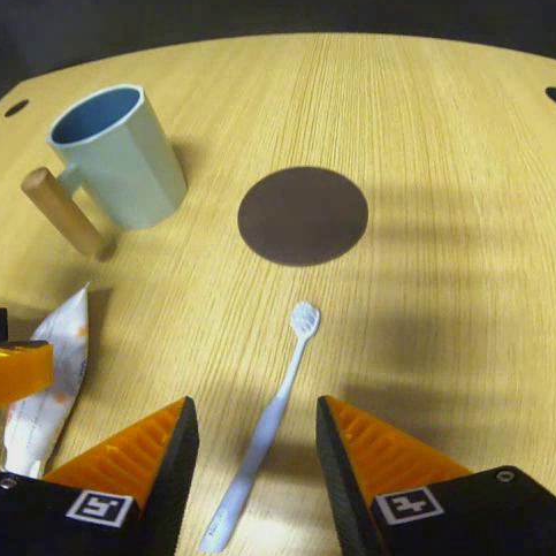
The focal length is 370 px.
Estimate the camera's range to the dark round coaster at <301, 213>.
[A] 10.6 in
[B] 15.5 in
A
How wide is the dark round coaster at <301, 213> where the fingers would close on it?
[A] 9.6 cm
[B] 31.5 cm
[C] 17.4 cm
A
